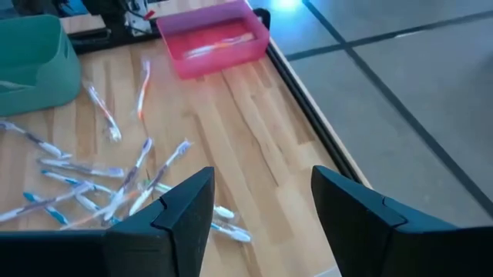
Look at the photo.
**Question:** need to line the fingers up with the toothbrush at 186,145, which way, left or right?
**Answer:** Left!

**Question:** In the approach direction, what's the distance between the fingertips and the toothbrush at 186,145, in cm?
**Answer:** The toothbrush at 186,145 is 38.3 cm ahead.

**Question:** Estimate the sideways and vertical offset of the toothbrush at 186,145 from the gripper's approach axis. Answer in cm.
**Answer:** Move 13.3 cm left and 14.3 cm down.

